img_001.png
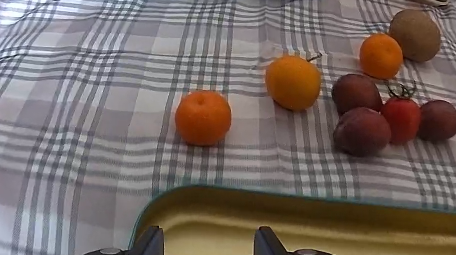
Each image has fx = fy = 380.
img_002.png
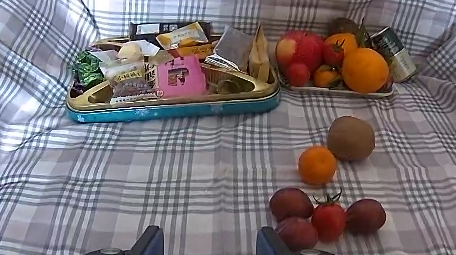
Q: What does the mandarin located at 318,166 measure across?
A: 0.044 metres.
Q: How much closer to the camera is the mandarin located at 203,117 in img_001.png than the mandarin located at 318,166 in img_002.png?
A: 0.138 metres.
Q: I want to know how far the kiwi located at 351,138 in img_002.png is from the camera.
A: 0.413 metres.
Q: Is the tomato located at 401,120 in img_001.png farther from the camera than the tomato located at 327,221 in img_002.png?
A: No.
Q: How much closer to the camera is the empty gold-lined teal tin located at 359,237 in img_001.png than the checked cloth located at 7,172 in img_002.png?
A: 0.180 metres.
